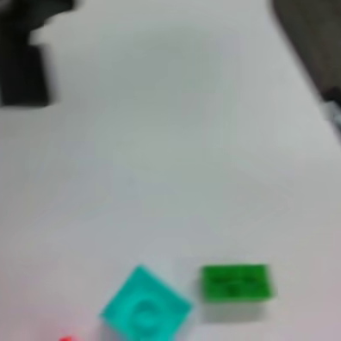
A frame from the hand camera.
[request] Set the gripper width for the green block at column 233, row 283: how wide is it? I need it in cm. Answer in JSON.
[reply] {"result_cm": 1.7}
[request] how long is the green block at column 233, row 283 actually, not in the image
I need it in cm. Answer in JSON.
[reply] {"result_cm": 3.2}
